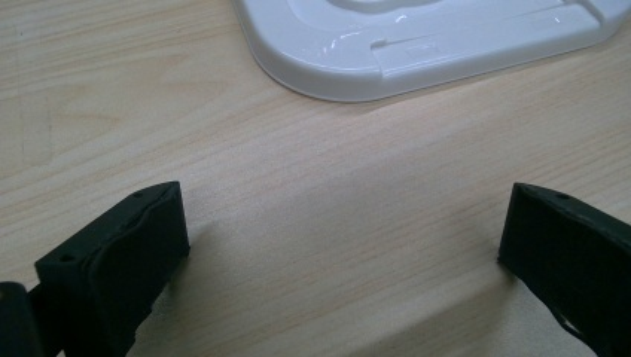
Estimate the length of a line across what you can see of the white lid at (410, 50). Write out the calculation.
Actual size ≈ 12.8 cm
Edge pixels: (252, 50), (567, 50)
Size in pixels = 567 − 252 = 315 px
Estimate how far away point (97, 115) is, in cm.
12.0
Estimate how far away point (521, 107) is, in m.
0.121
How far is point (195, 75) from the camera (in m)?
0.128
